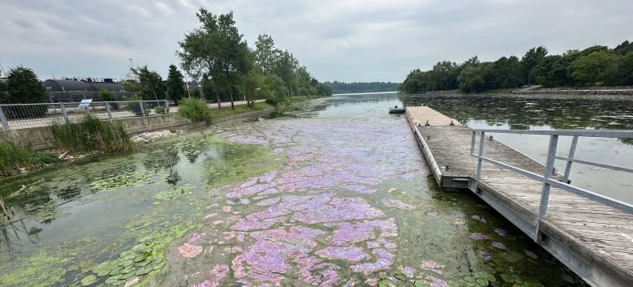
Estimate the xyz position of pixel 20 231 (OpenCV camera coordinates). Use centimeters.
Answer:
(-595, 177, 503)

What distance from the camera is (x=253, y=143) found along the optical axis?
42.9 feet

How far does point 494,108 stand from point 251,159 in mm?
29482

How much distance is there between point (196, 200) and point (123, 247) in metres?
1.87

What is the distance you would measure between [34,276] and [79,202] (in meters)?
3.27

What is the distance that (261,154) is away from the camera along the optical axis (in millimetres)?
10570

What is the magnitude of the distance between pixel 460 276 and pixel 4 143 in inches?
528

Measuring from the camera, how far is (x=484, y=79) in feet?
233

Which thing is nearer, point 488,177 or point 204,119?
point 488,177

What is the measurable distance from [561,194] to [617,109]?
26.7m

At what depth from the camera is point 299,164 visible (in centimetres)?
875

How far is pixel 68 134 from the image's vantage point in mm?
10586

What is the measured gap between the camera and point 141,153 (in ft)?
37.3

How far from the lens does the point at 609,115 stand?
1733cm

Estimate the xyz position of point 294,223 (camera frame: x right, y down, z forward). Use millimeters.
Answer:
(-413, 1536, 4809)

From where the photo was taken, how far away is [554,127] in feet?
45.9

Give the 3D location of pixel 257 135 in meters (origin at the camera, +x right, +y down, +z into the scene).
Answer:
(-3.71, -0.49, 15.76)

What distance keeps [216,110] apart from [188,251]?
1012 inches

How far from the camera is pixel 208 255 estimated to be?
392cm

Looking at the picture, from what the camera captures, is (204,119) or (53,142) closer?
(53,142)

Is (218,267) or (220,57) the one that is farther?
(220,57)

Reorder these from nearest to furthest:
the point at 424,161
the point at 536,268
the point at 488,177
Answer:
the point at 536,268 → the point at 488,177 → the point at 424,161

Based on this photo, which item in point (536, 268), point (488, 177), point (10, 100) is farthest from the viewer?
point (10, 100)
